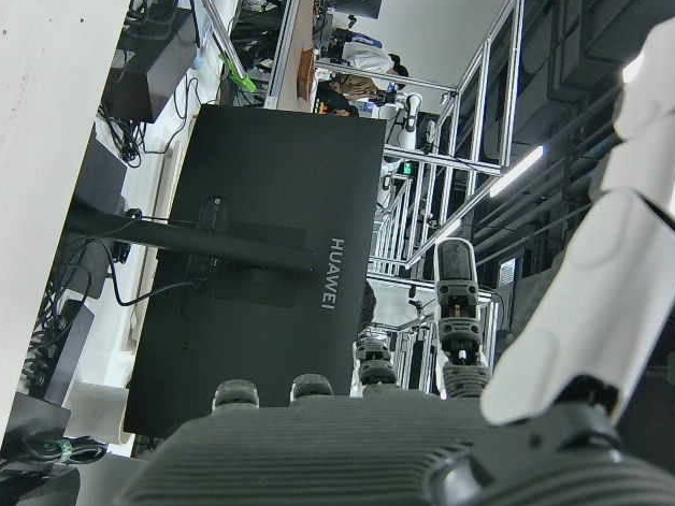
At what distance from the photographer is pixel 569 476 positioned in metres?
0.07

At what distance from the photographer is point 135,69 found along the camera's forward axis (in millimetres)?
663

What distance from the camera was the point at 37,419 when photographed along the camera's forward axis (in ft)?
1.96

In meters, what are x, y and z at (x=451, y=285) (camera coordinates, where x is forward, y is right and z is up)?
(0.229, 0.052, -0.015)

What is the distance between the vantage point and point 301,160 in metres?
0.77

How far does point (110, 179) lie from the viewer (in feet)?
2.21

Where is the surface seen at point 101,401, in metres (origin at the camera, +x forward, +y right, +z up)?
(0.729, -0.346, -0.218)

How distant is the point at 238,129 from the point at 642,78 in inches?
29.65

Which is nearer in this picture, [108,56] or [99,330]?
[108,56]

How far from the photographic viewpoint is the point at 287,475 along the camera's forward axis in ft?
0.29

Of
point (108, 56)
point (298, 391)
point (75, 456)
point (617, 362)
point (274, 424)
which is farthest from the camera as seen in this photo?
point (75, 456)

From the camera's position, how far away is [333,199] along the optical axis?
0.75 m

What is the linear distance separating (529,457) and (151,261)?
96.7cm

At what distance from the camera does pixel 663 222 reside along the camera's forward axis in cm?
8.6

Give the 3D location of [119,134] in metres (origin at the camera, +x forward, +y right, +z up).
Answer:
(0.753, -0.328, 0.178)

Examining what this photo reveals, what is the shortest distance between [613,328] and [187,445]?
0.08 meters

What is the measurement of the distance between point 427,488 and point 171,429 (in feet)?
2.22

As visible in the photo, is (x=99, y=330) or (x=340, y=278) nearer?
(x=340, y=278)

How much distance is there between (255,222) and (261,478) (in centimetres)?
67.1

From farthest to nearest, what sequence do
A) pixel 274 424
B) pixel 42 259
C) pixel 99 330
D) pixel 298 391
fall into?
pixel 99 330, pixel 42 259, pixel 298 391, pixel 274 424

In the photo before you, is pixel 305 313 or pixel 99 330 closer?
pixel 305 313

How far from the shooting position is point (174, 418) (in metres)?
0.69

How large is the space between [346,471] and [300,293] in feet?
2.04
